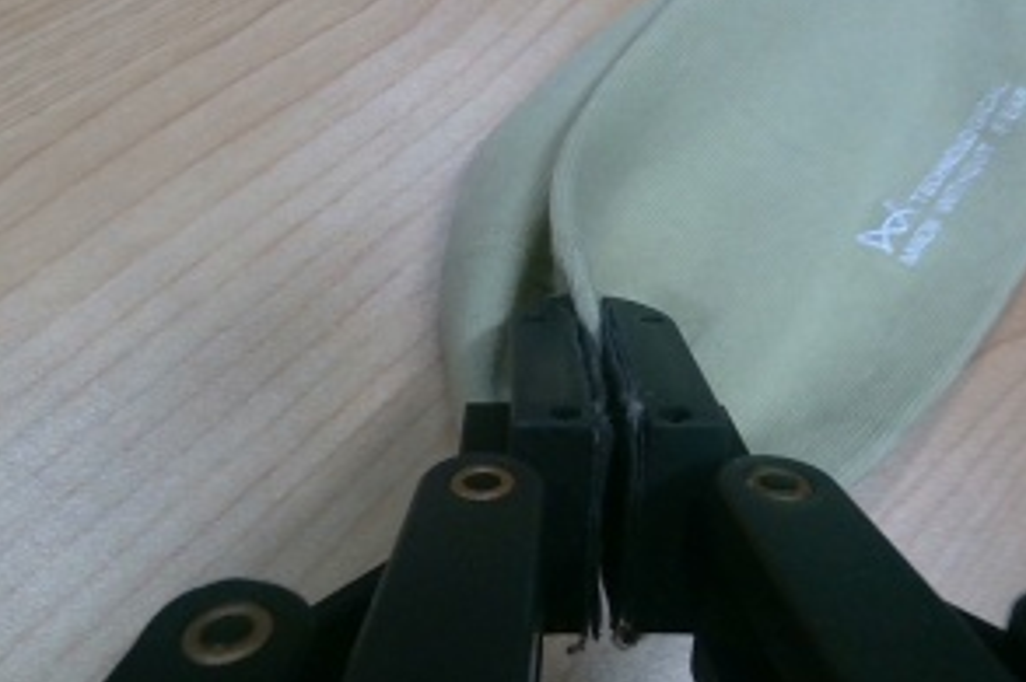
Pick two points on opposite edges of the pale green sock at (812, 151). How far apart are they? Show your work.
Real size ~ 7.4 cm
Edge pixels: (645, 14), (999, 305)
Apparent size = sqrt((999 - 645)**2 + (305 - 14)**2) = 458 px
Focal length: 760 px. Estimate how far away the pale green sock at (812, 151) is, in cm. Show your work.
Depth = focal length * real size / apparent size = 760 * 7.4 / 458 = 12.3 cm
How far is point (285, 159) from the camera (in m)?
0.125
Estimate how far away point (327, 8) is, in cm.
13.9
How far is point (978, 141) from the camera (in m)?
0.129
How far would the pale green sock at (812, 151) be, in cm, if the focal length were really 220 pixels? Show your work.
Depth = focal length * real size / apparent size = 220 * 7.4 / 458 = 3.6 cm
